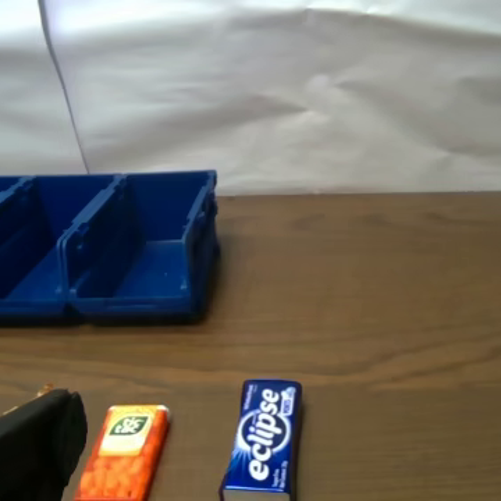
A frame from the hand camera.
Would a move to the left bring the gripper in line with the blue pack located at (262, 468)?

yes

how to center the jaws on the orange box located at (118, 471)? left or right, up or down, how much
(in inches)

left 4.0 inches, down 5.9 inches

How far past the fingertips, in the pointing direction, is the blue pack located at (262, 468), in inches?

3.5 inches

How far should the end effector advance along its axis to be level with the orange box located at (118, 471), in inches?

3.5 inches

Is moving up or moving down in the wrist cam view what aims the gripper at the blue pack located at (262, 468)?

down

